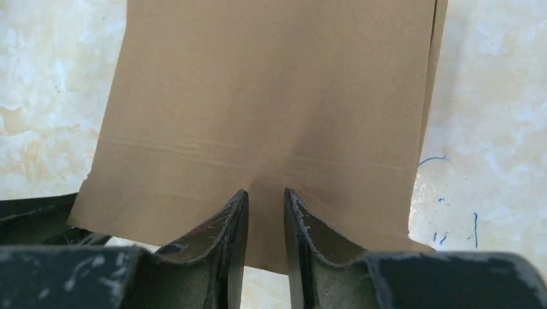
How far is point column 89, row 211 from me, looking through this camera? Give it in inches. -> roughly 6.8 inches
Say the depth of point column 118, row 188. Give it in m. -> roughly 0.177 metres
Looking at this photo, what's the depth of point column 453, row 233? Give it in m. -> roughly 0.188 metres
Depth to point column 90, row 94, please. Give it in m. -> roughly 0.248 metres
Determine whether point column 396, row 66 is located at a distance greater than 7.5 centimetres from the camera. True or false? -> true
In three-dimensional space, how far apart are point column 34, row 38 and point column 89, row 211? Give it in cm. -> roughly 19.9 centimetres
